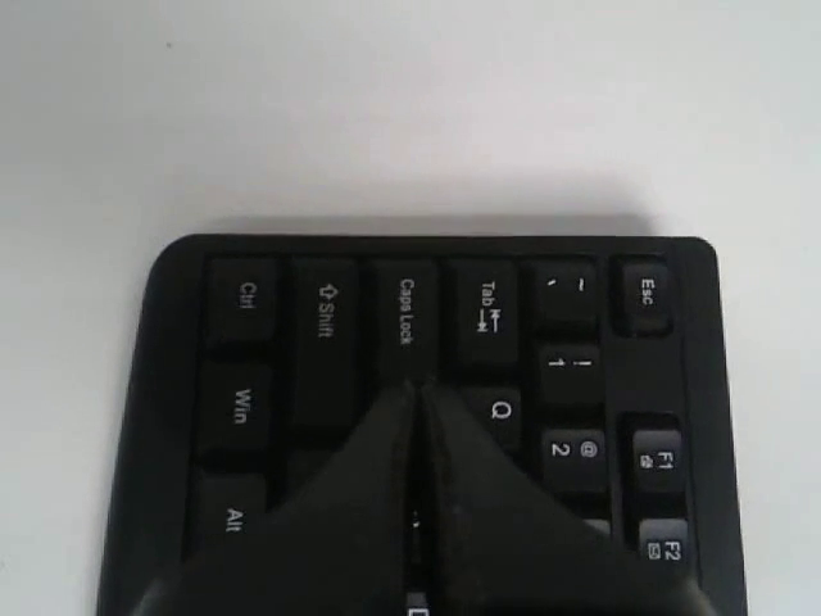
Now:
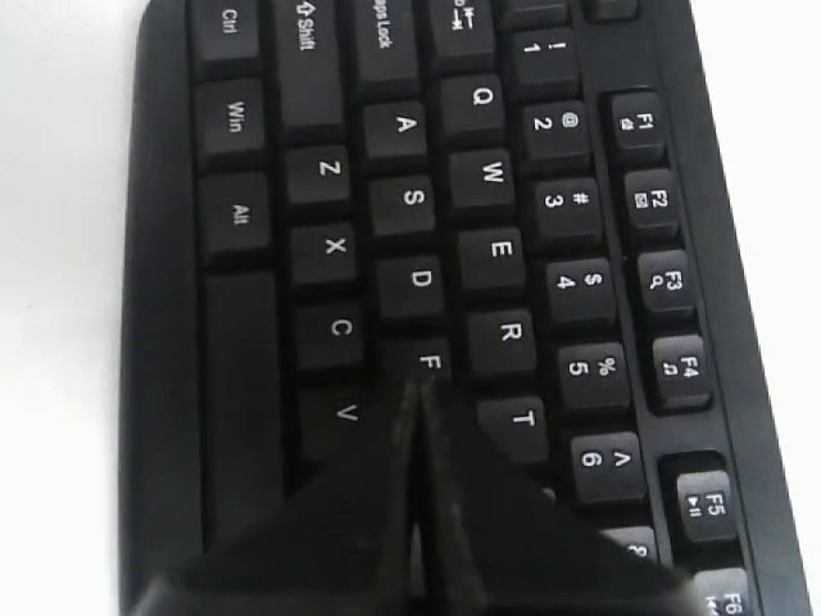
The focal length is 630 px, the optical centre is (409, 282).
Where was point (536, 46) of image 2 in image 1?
[561, 361]
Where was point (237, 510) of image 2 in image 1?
out of view
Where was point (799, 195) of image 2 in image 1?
[810, 514]
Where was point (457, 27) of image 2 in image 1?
[482, 329]
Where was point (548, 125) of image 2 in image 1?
[567, 450]
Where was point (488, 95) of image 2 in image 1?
[507, 409]
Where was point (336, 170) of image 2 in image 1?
hidden
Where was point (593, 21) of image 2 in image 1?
[623, 333]
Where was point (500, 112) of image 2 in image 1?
[519, 429]
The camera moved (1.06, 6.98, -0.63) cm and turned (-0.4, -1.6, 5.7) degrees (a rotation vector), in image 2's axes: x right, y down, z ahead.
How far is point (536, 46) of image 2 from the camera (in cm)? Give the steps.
Match in image 1: (561, 361)
Lens distortion: small
With the camera's turn undone = (561, 361) rotated by (0.4, 1.6, -5.7) degrees = (587, 341)
Parallax in y = 341 - 46 = 295 px
Pixels from centre = 341 - 282 = 59 px
Depth = (focal length × move down - pixels from centre × move ahead) / parallax = (630 × 6.98 - 59 × (-0.63)) / 295 = (4397.4 - (-37.17)) / 295 = 4434.57 / 295 = 15.0 cm
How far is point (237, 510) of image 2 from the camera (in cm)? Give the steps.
Match in image 1: out of view, so can't triangulate
Depth by eye ≈ 13.5 cm
